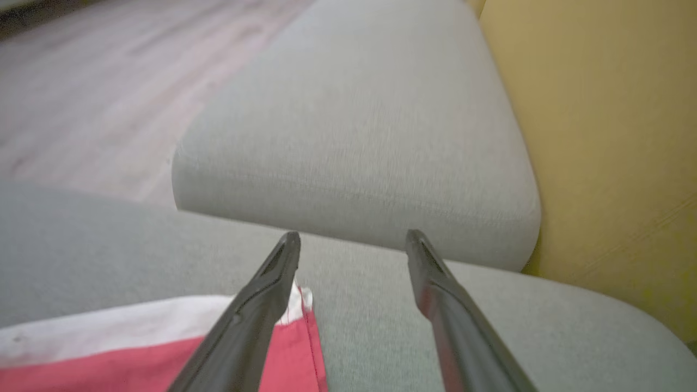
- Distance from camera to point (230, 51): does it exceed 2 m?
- No
